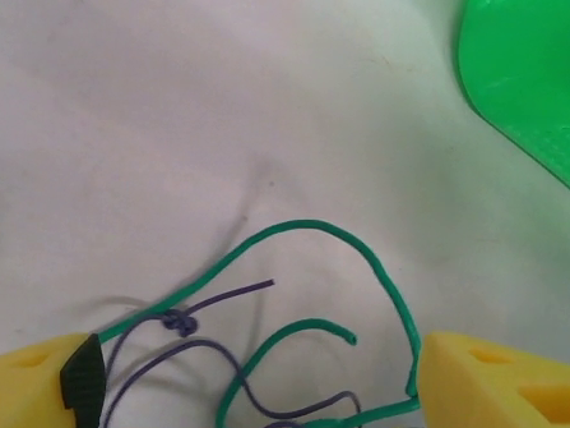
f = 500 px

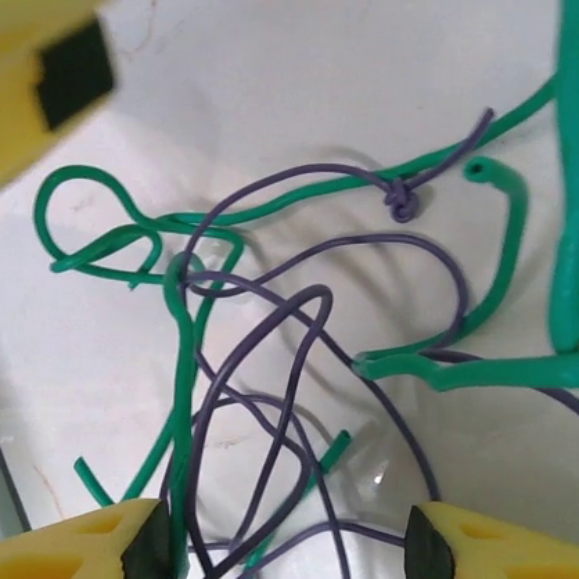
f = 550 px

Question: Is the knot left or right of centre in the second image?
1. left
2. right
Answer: 2. right

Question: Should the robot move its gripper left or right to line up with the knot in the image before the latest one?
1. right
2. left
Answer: 2. left

